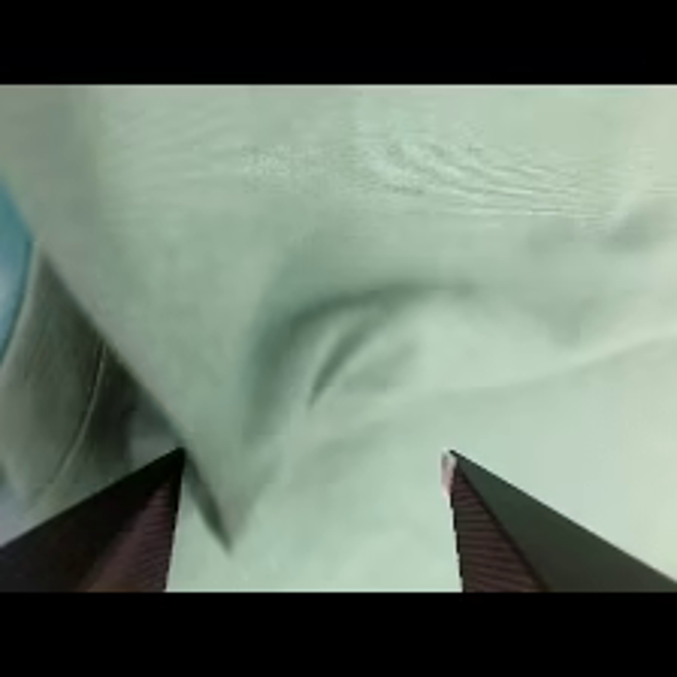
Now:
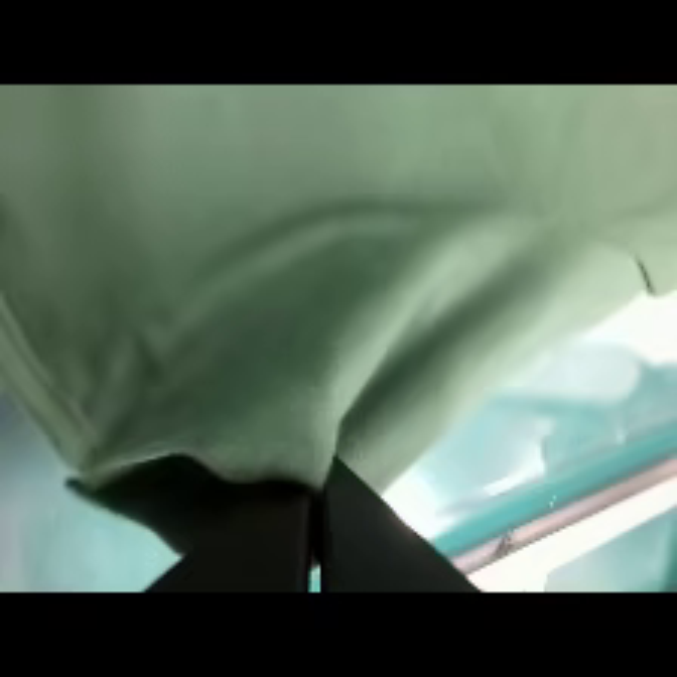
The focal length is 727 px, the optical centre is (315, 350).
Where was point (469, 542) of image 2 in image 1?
out of view
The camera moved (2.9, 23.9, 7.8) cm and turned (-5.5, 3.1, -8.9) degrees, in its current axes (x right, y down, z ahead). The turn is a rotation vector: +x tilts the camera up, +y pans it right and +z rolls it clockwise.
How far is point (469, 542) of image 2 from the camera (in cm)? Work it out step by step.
In image 1: out of view, so can't triangulate
Estimated depth ≈ 38.4 cm
